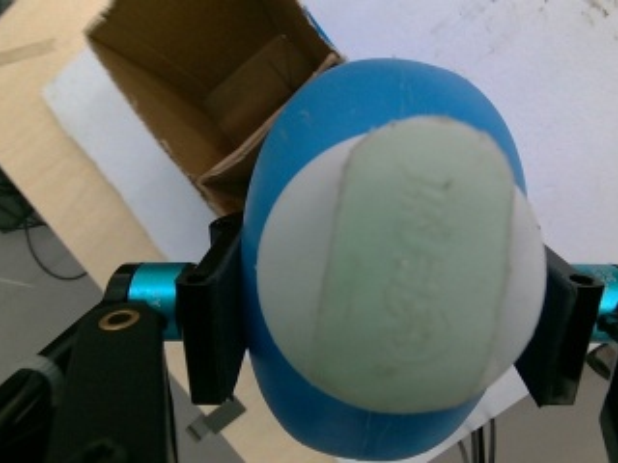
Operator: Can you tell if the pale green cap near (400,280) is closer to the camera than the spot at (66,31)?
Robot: Yep.
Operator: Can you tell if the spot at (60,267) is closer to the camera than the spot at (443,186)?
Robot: Nope.
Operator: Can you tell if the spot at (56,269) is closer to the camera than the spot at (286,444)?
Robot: Nope.
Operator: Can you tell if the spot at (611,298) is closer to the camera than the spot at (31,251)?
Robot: Yep.
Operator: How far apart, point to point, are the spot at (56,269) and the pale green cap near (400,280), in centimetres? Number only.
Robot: 131.3
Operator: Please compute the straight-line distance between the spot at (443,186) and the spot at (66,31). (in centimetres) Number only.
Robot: 46.4
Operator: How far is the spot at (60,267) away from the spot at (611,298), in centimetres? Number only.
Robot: 131.5
